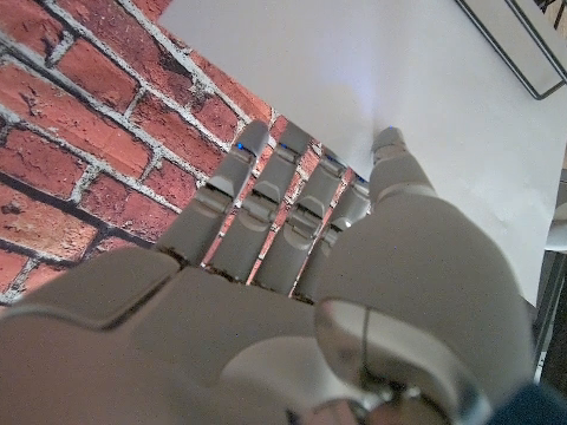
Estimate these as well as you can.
Can you see whether the point at [96, 202] or the point at [277, 132] is farther from the camera? Answer in JSON.
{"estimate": "point at [277, 132]"}

How far is the point at [86, 220] from me, looking through this camera (centimeters)? Answer in JSON.
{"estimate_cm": 40.3}

Need depth of the point at [18, 124] from the camera. Use centimeters. Answer in JSON.
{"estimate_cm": 35.9}

Please report the distance between the lens and the point at [170, 70]. Use centimeters. Answer in JSON.
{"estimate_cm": 45.0}

what depth is the point at [80, 24] at
Use centimeters. Answer in JSON.
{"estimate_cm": 38.4}

